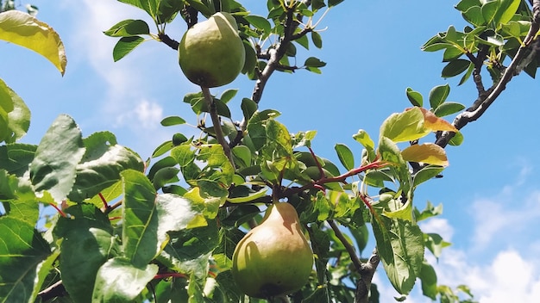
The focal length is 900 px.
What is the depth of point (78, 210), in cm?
77.1
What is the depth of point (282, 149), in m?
0.904
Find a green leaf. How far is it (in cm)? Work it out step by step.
Position in the image: (139, 219)
Opposite edges: (136, 171), (141, 266)
Apparent size = √((141 − 136)² + (266 − 171)²) = 95 px
True size ≈ 7.7 cm
Depth = focal length × true size / apparent size = 900 × 7.7 / 95 = 72.9 cm
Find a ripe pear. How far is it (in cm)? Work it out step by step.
Position in the image: (273, 256)
Opposite edges: (255, 297), (293, 207)
Apparent size = √((293 − 255)² + (297 − 207)²) = 98 px
True size ≈ 9.1 cm
Depth = focal length × true size / apparent size = 900 × 9.1 / 98 = 83.6 cm
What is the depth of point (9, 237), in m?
0.749
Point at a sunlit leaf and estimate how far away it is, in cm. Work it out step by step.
Position in the image: (58, 158)
Opposite edges: (49, 192), (68, 116)
Apparent size = √((68 − 49)² + (192 − 116)²) = 78 px
True size ≈ 6.4 cm
Depth = focal length × true size / apparent size = 900 × 6.4 / 78 = 73.8 cm
